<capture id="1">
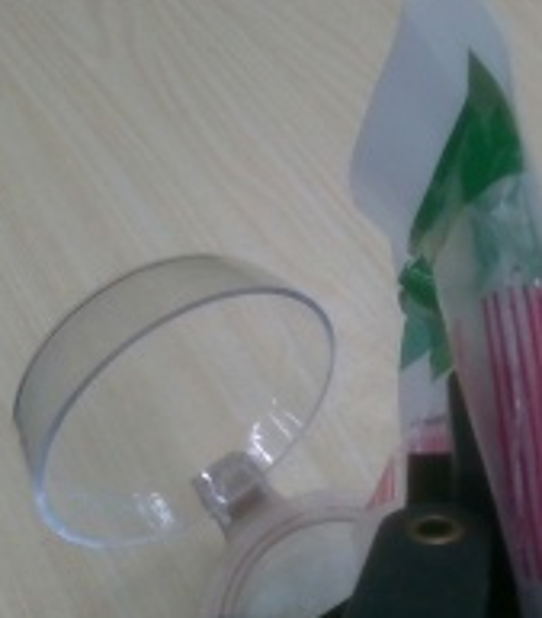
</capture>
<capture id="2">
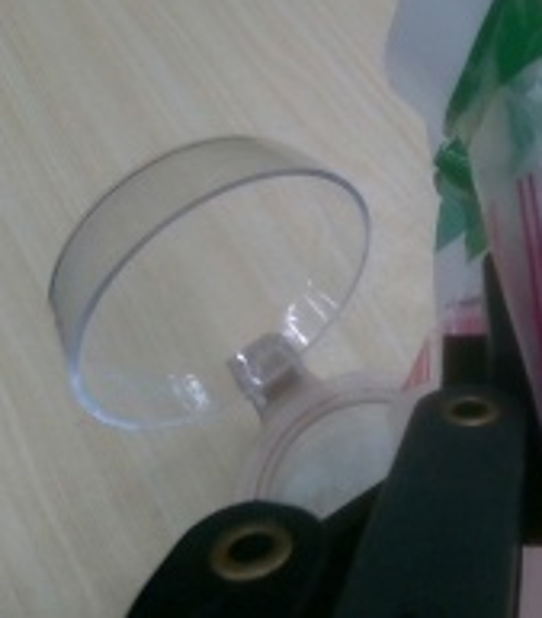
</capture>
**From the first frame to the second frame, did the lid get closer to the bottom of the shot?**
No.

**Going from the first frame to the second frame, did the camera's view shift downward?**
Yes.

